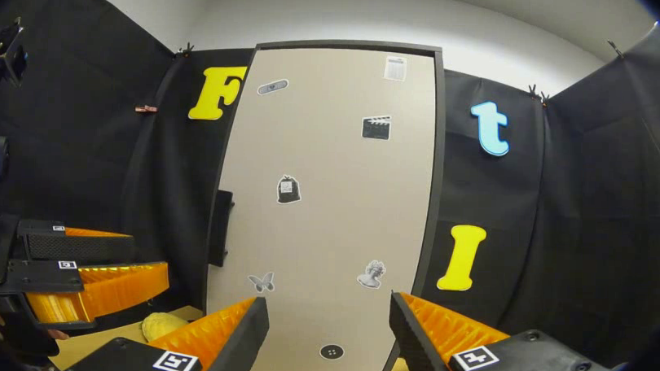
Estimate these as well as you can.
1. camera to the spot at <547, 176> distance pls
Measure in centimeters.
92.5 centimeters.
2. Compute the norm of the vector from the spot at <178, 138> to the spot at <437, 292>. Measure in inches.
53.7 inches.
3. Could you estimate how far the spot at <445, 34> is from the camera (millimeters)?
1180 millimeters.
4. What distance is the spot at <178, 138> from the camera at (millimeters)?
1042 millimeters.
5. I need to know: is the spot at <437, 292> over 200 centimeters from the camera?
No.
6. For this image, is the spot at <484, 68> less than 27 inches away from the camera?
No.
